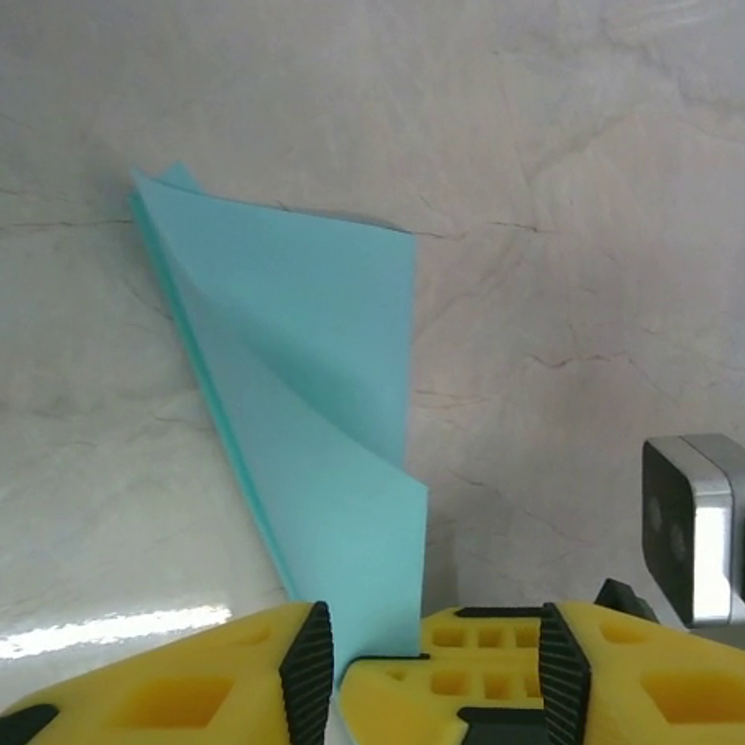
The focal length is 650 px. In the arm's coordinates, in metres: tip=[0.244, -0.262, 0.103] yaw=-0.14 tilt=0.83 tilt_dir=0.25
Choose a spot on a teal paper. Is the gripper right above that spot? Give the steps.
Teal paper: pixel (292, 303)
Spot straight below the gripper: (175, 497)
Offset right in the picture ~ 0.033 m
Offset up in the picture ~ 0.045 m
Picture right, in the arm's axes = (cos(yaw), sin(yaw)) = (cos(-0.14), sin(-0.14)) = (0.990, -0.140)
Picture up, in the arm's axes = (-sin(yaw), cos(yaw)) = (0.140, 0.990)
Move = offset right * picture right + offset up * picture up = 0.033 * (0.990, -0.140) + 0.045 * (0.140, 0.990) = (0.039, 0.040) m
Goal = tip + move = (0.244, -0.262) + (0.039, 0.040) = (0.283, -0.222) m
Distance to move = sqrt(0.039**2 + 0.040**2) = 0.056 m
Lined up (within 0.02 m)? 0.056 >= 0.02, so no
